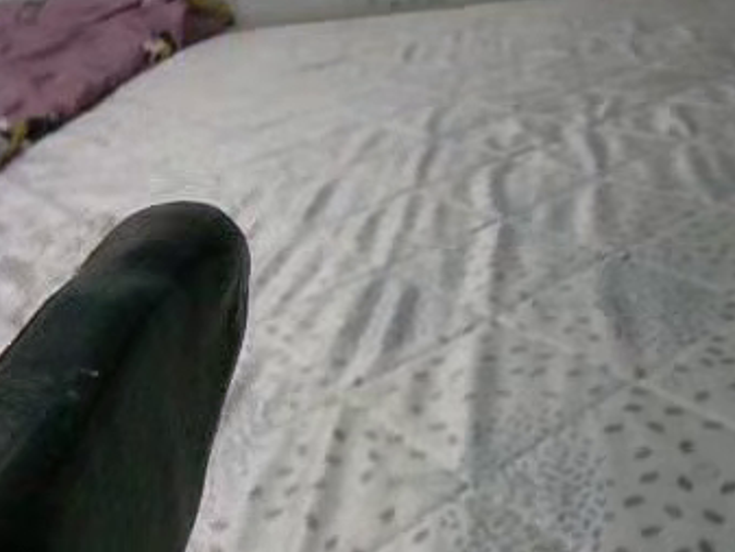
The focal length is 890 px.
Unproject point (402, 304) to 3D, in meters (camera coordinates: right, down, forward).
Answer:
(0.021, 0.016, 0.513)

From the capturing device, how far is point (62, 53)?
1.273m

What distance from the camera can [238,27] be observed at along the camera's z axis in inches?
56.53

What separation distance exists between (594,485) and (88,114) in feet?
2.859

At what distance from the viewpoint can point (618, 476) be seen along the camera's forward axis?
353mm

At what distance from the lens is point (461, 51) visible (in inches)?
41.53

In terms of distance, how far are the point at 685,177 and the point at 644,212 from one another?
0.066 metres

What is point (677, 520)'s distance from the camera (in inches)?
12.80

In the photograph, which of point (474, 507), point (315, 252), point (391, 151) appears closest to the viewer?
point (474, 507)

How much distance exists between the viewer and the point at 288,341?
0.498 meters

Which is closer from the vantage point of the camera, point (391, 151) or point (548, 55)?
point (391, 151)

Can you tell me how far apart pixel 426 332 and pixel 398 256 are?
0.332ft

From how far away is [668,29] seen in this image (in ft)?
3.248

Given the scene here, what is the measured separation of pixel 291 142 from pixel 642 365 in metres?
0.490

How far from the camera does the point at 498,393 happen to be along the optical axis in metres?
0.419

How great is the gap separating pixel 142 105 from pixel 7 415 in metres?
1.045

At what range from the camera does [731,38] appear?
91.8cm

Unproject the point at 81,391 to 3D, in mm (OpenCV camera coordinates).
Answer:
(-20, 8, 68)

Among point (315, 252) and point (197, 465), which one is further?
point (315, 252)

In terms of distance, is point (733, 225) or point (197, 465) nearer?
point (197, 465)

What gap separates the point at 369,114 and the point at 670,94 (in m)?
0.290

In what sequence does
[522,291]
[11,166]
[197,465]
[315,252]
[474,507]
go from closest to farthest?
[197,465] → [474,507] → [522,291] → [315,252] → [11,166]

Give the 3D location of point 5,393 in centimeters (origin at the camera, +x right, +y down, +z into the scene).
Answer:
(-2.6, 0.8, 6.8)
